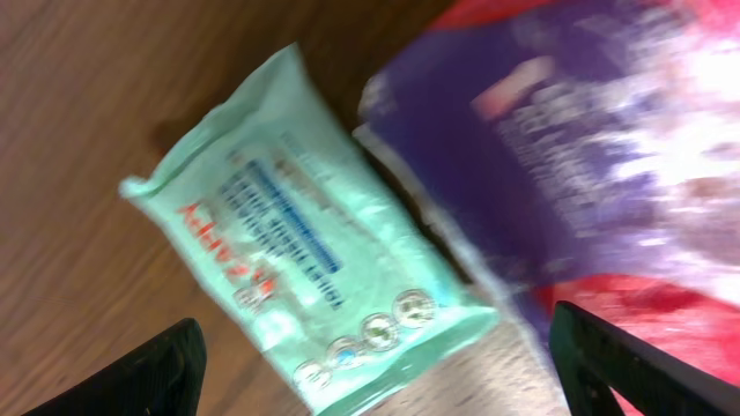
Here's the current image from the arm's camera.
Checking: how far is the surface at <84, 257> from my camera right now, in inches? About 7.0in
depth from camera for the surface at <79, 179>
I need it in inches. About 6.7in
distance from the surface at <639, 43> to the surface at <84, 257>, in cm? About 22.5cm
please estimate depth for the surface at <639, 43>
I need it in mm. About 82mm
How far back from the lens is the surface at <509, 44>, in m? About 0.088m
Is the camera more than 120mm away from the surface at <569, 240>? Nope
